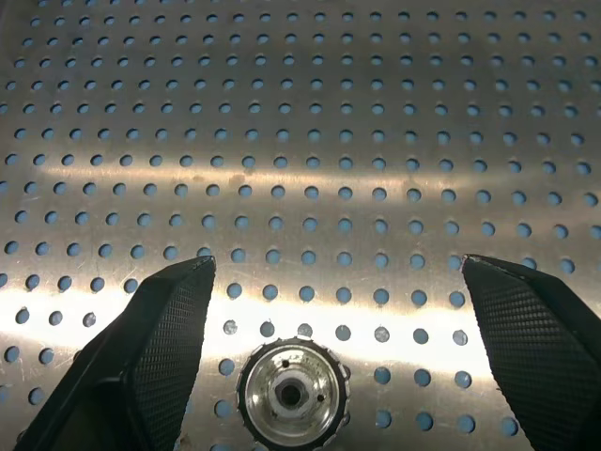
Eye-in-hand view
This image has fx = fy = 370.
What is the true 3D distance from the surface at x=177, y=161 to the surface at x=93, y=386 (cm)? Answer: ~18.5 cm.
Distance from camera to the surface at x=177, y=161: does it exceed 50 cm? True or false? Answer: False.
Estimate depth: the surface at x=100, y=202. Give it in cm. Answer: ~21.8 cm.
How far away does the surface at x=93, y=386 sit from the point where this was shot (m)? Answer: ~0.057 m.
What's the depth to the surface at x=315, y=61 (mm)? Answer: ~246 mm.
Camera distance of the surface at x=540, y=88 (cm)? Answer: ~23.3 cm.
